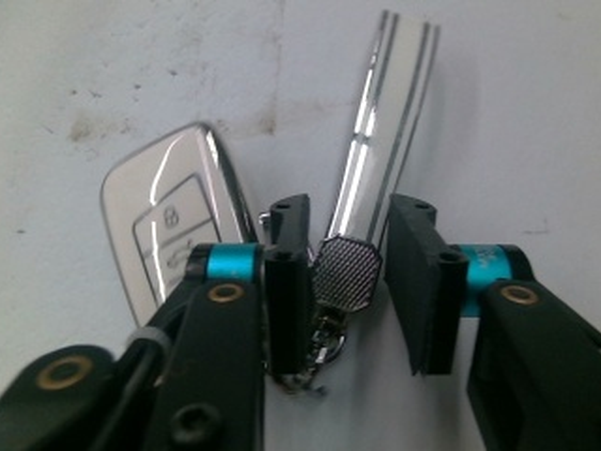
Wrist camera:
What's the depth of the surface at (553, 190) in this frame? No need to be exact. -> Roughly 11 centimetres
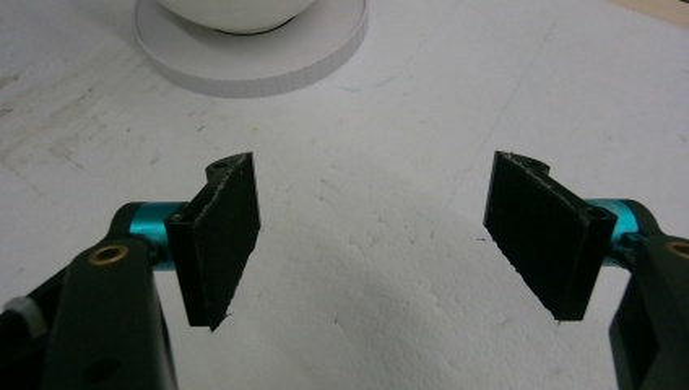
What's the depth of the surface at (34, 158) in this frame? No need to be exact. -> Roughly 20 centimetres
